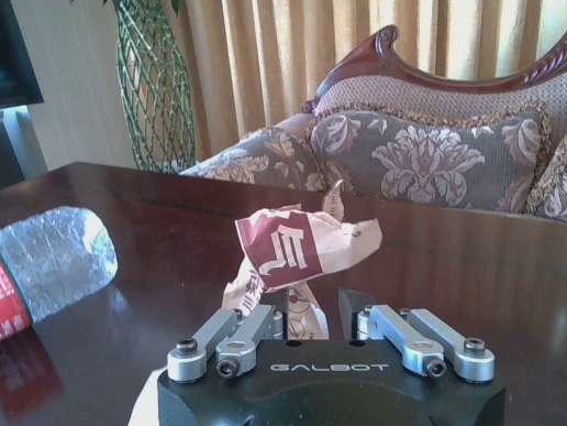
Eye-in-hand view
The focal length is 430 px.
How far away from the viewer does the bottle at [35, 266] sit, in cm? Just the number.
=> 26.7
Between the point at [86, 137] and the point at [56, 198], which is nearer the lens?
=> point at [56, 198]
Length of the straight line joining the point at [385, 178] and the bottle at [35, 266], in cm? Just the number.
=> 115.2
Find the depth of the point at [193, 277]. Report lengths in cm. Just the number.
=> 31.9
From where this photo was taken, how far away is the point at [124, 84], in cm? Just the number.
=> 185.2
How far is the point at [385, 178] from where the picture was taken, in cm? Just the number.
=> 131.2
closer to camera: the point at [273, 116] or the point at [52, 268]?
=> point at [52, 268]
